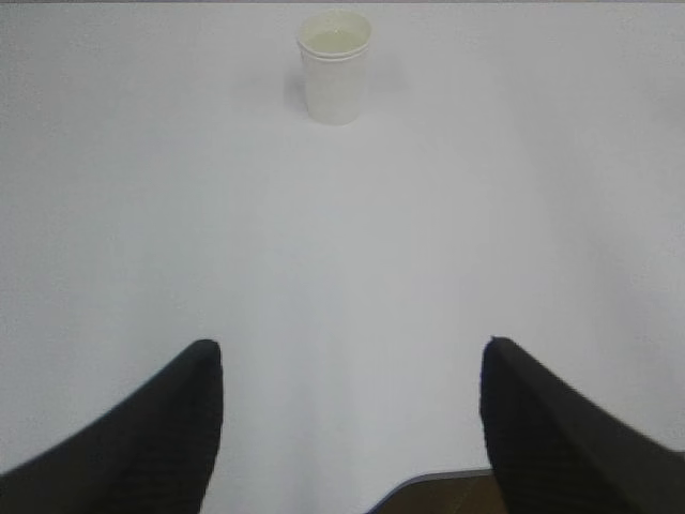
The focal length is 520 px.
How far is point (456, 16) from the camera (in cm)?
65.8
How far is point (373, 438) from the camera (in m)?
0.338
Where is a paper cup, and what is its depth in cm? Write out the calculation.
Pixel: (335, 64)
Opposite edges: (302, 62), (363, 71)
Size in the image = √((363 - 302)² + (71 - 62)²) = 62 px
Actual size ≈ 5.7 cm
Depth = focal length · actual size / size in the image = 520 · 5.7 / 62 = 47.8 cm
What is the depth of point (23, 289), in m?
0.399
